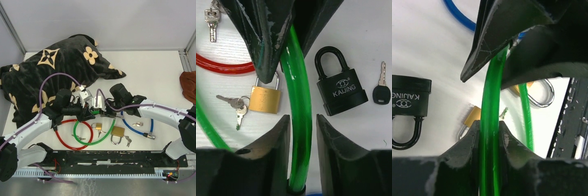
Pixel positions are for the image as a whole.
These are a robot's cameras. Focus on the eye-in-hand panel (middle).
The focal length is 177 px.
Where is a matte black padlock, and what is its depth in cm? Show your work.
Pixel: (341, 92)
Opposite edges: (323, 47), (348, 109)
Apparent size = √((348 − 323)² + (109 − 47)²) = 67 px
True size ≈ 8.9 cm
Depth = focal length × true size / apparent size = 177 × 8.9 / 67 = 23.5 cm
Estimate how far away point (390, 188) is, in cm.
3.1
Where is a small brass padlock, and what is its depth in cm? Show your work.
Pixel: (264, 99)
Opposite edges: (251, 89), (281, 93)
Apparent size = √((281 − 251)² + (93 − 89)²) = 30 px
True size ≈ 3.7 cm
Depth = focal length × true size / apparent size = 177 × 3.7 / 30 = 21.8 cm
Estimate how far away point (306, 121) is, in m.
0.104
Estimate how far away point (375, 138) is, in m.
0.260
